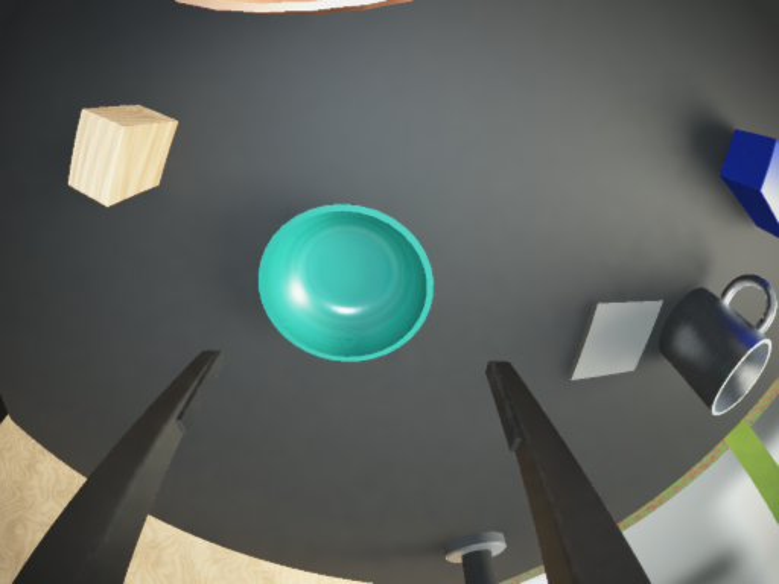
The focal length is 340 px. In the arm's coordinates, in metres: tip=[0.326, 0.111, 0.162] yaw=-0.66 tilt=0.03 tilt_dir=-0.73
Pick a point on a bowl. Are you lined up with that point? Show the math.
Bowl: at (346, 282)
Spot straight below the gripper: (362, 256)
Offset right in the image ≈ -0.009 m
Offset up in the image ≈ -0.015 m
Image right, in the arm's axes = (cos(yaw), sin(yaw)) = (cos(-0.66), sin(-0.66)) = (0.790, -0.613)
Image up, in the arm's axes = (-sin(yaw), cos(yaw)) = (0.613, 0.790)
Move = offset right · image right + offset up · image up = -0.009 · (0.790, -0.613) + (-0.015) · (0.613, 0.790) = (-0.016, -0.006) m
New position = tip + move = (0.326, 0.111) + (-0.016, -0.006) = (0.310, 0.105) m
Length of the move = √((-0.016)² + (-0.006)²) = 0.017 m
Lined up (within 0.02 m)? 0.017 < 0.02, so yes
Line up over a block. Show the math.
Block: at (119, 151)
Spot straight below the gripper: (362, 256)
Offset right in the image ≈ -0.105 m
Offset up in the image ≈ 0.069 m
Image right, in the arm's axes = (cos(yaw), sin(yaw)) = (cos(-0.66), sin(-0.66)) = (0.790, -0.613)
Image up, in the arm's axes = (-sin(yaw), cos(yaw)) = (0.613, 0.790)
Move = offset right · image right + offset up · image up = -0.105 · (0.790, -0.613) + 0.069 · (0.613, 0.790) = (-0.041, 0.119) m
New position = tip + move = (0.326, 0.111) + (-0.041, 0.119) = (0.285, 0.230) m
Length of the move = √((-0.041)² + 0.119²) = 0.126 m
Lined up before the move (within 0.02 m)? 0.126 ≥ 0.02, so no
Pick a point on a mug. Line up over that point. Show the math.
Mug: at (718, 342)
Spot straight below the gripper: (362, 256)
Offset right in the image ≈ 0.248 m
Offset up in the image ≈ -0.031 m
Image right, in the arm's axes = (cos(yaw), sin(yaw)) = (cos(-0.66), sin(-0.66)) = (0.790, -0.613)
Image up, in the arm's axes = (-sin(yaw), cos(yaw)) = (0.613, 0.790)
Move = offset right · image right + offset up · image up = 0.248 · (0.790, -0.613) + (-0.031) · (0.613, 0.790) = (0.177, -0.177) m
New position = tip + move = (0.326, 0.111) + (0.177, -0.177) = (0.503, -0.066) m
Length of the move = √(0.177² + (-0.177)²) = 0.250 m
Lined up before the move (within 0.02 m)? 0.250 ≥ 0.02, so no
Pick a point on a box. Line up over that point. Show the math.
Box: at (747, 178)
Spot straight below the gripper: (362, 256)
Offset right in the image ≈ 0.258 m
Offset up in the image ≈ 0.084 m
Image right, in the arm's axes = (cos(yaw), sin(yaw)) = (cos(-0.66), sin(-0.66)) = (0.790, -0.613)
Image up, in the arm's axes = (-sin(yaw), cos(yaw)) = (0.613, 0.790)
Move = offset right · image right + offset up · image up = 0.258 · (0.790, -0.613) + 0.084 · (0.613, 0.790) = (0.255, -0.092) m
New position = tip + move = (0.326, 0.111) + (0.255, -0.092) = (0.581, 0.019) m
Length of the move = √(0.255² + (-0.092)²) = 0.271 m
Lined up before the move (within 0.02 m)? 0.271 ≥ 0.02, so no
